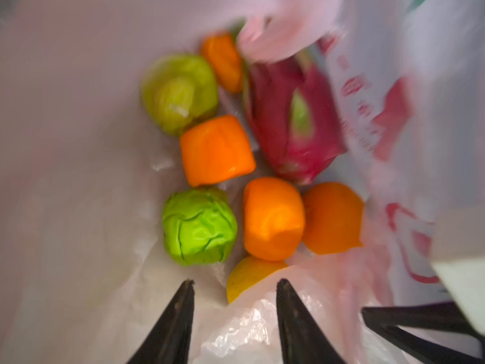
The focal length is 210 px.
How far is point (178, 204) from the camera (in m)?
0.182
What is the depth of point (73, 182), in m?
0.211
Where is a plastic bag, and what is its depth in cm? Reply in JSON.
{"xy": [61, 172], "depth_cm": 20.9}
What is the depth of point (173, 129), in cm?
19.2
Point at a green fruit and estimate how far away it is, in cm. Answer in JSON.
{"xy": [198, 218], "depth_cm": 17.7}
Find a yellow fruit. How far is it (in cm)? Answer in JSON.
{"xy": [253, 268], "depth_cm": 19.8}
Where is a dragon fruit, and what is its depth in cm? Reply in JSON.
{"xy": [291, 112], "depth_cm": 16.6}
